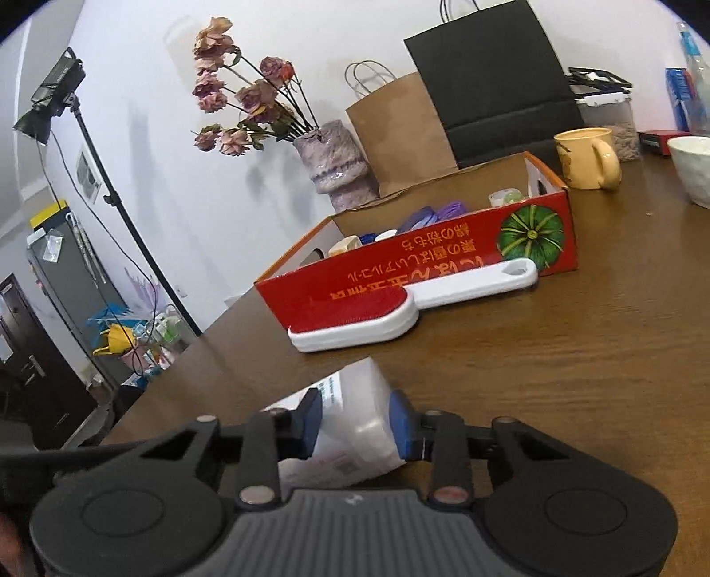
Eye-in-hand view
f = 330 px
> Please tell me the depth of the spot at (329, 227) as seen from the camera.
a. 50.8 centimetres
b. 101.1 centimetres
a.
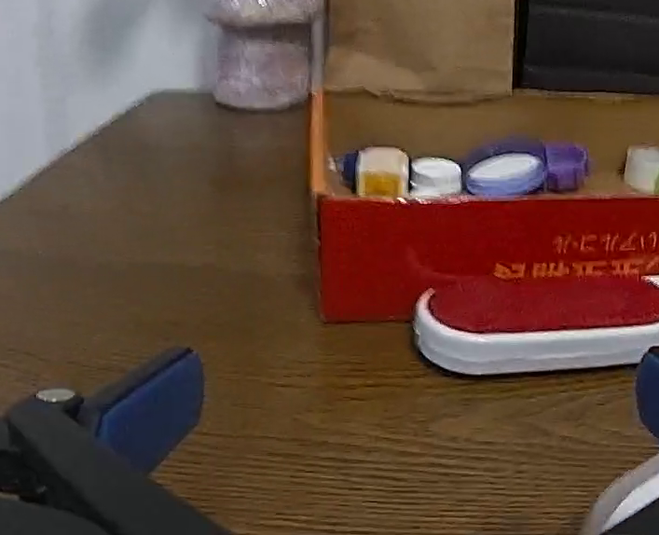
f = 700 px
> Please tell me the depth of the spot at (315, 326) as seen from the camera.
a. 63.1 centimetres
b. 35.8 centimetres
b.
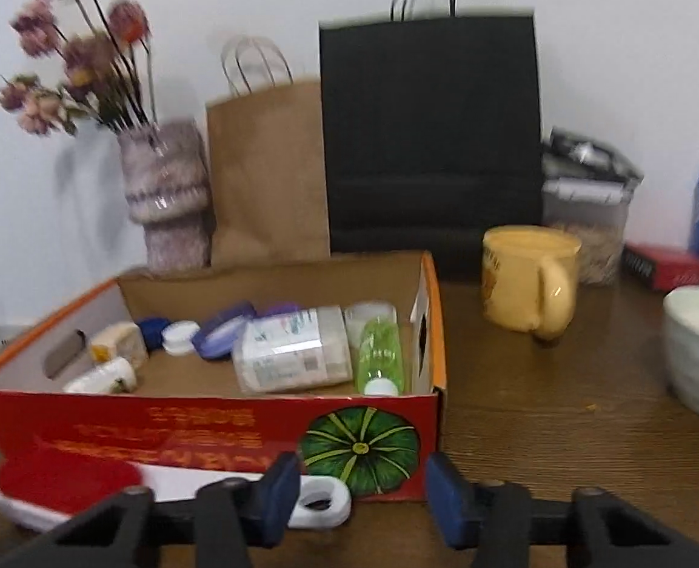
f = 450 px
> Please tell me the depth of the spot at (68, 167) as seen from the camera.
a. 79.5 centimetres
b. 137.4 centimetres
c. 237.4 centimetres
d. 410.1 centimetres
a.
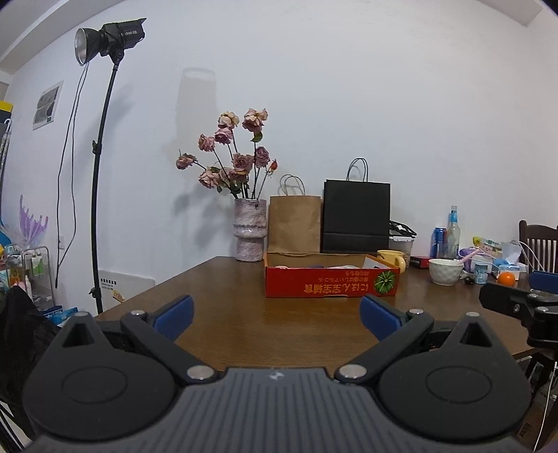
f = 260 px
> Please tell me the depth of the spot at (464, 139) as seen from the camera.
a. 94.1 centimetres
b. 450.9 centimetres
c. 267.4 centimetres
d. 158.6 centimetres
a.
